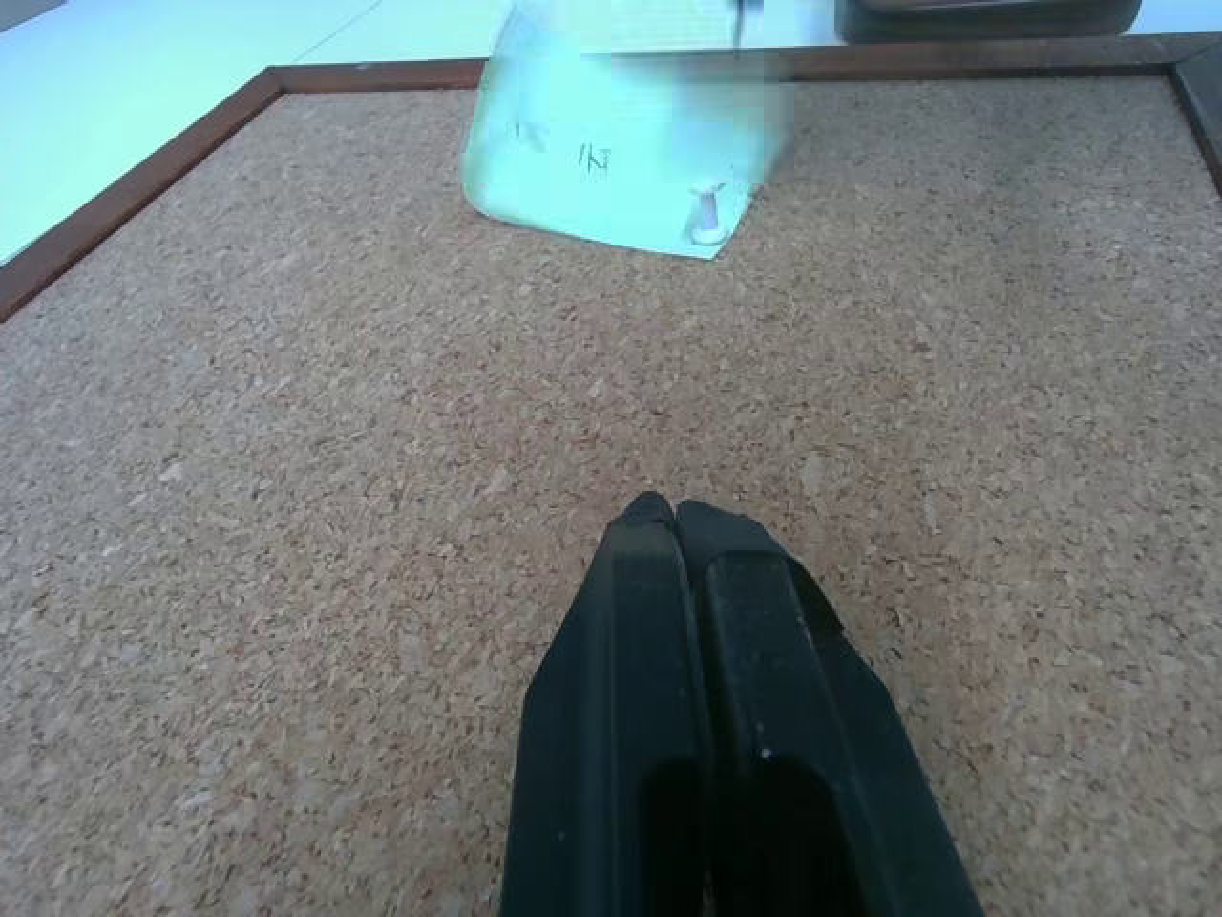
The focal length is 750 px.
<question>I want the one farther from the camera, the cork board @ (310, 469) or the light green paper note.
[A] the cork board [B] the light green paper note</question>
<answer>[B] the light green paper note</answer>
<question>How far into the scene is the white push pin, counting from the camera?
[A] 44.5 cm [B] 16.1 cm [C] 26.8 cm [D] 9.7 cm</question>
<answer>[B] 16.1 cm</answer>
